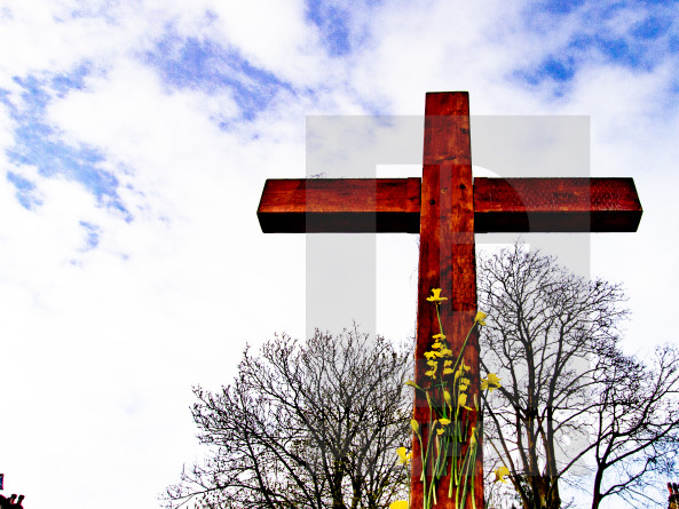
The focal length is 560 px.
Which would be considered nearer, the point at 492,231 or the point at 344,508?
the point at 492,231

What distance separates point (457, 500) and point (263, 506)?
1508 centimetres

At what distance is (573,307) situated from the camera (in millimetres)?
13688

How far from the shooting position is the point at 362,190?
308cm

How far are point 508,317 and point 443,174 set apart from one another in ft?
41.6

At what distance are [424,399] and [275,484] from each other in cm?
1532

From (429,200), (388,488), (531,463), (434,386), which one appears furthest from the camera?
(388,488)

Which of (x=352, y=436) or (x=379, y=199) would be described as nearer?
(x=379, y=199)

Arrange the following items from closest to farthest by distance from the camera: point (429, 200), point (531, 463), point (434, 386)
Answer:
point (434, 386), point (429, 200), point (531, 463)

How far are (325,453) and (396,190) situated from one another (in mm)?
14235

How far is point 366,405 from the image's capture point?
16.9m

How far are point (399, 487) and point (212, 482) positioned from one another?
205 inches

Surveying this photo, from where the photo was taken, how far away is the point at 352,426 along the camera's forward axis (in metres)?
16.7

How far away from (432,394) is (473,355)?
0.24 m

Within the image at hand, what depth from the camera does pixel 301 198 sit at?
10.4 feet

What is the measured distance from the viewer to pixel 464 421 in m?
2.04

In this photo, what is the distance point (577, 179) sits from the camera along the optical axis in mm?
2895

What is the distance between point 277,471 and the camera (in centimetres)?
1641

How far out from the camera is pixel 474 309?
232 centimetres

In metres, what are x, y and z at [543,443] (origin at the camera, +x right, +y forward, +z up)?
(5.03, 13.20, -4.64)

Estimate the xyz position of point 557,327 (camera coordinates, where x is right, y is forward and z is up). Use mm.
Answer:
(5746, 14007, -1938)

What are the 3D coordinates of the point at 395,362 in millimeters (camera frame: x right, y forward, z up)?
(1791, 16808, -3197)
